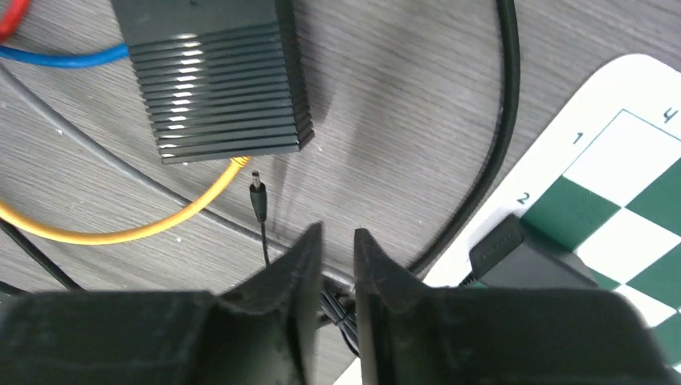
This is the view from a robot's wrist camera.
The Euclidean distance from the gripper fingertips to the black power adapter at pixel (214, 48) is 3.5 inches.
